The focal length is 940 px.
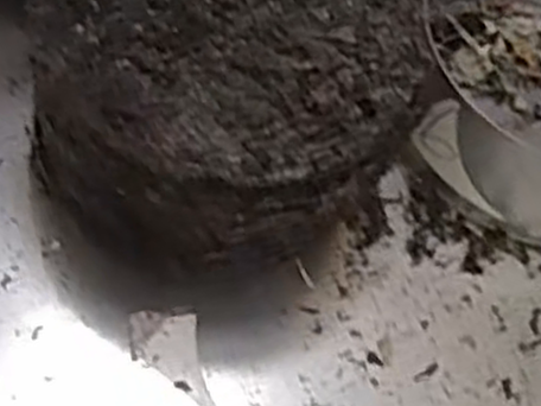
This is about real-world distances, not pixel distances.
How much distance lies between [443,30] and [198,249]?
0.277 m

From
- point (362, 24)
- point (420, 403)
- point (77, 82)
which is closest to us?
point (77, 82)

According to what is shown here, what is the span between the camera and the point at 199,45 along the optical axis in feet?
1.506

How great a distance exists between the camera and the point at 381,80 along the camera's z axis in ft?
1.533

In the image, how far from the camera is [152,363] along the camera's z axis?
1.705ft

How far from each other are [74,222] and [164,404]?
12.0 centimetres

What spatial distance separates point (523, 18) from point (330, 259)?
0.245 meters

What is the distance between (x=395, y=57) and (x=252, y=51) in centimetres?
7.3

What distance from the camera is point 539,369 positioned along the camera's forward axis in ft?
1.845

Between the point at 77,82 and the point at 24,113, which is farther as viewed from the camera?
the point at 24,113

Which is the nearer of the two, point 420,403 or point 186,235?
point 186,235

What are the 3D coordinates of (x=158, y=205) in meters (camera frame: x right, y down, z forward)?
(-0.053, 0.001, 0.440)

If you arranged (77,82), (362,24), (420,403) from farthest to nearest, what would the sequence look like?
(420,403), (362,24), (77,82)

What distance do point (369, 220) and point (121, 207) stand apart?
179 mm

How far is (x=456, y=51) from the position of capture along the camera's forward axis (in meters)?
0.654

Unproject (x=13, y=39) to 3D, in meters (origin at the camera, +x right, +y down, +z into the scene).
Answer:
(-0.169, -0.108, 0.601)

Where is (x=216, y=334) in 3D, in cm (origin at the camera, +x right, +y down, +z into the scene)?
(-3.1, 7.4, 53.7)

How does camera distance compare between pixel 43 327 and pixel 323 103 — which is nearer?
pixel 323 103

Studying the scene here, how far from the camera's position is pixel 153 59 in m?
0.450

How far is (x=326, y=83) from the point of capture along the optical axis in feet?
1.509

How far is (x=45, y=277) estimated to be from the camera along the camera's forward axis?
53.4cm

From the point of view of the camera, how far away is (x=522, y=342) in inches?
22.37
